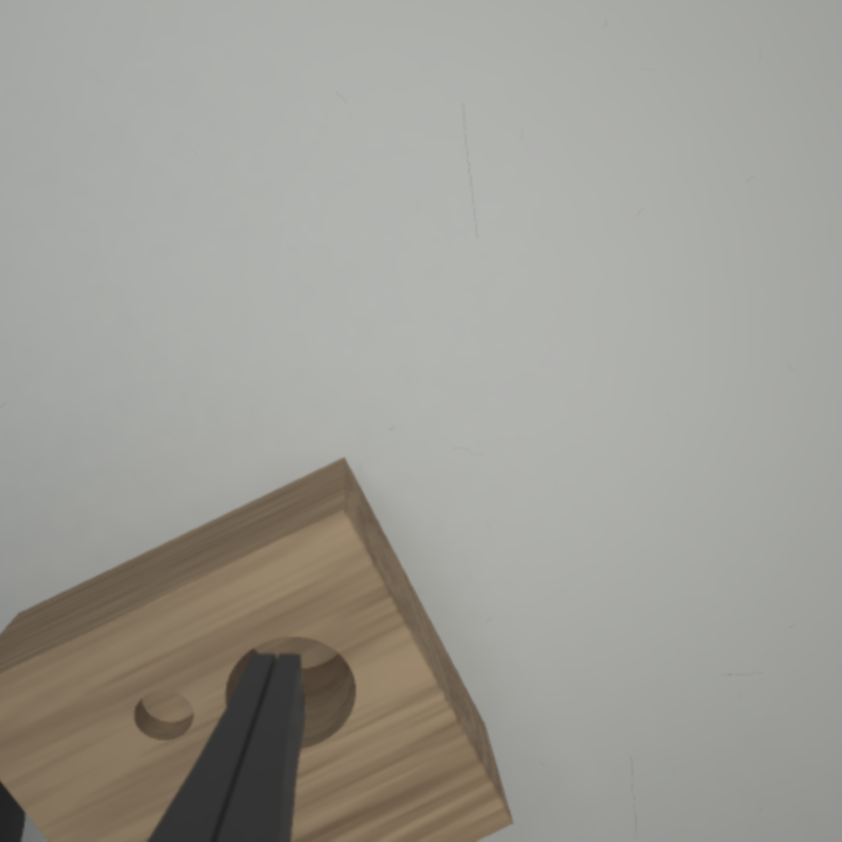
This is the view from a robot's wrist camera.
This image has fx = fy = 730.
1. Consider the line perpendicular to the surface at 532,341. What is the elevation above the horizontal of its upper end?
approximately 90°
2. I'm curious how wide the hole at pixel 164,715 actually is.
approximately 1.5 cm
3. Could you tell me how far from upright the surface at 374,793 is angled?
approximately 90°
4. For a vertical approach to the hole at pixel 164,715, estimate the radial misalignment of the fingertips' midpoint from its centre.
approximately 7.6 cm
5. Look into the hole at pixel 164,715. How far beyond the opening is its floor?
approximately 0.8 cm
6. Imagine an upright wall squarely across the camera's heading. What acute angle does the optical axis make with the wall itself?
approximately 15°
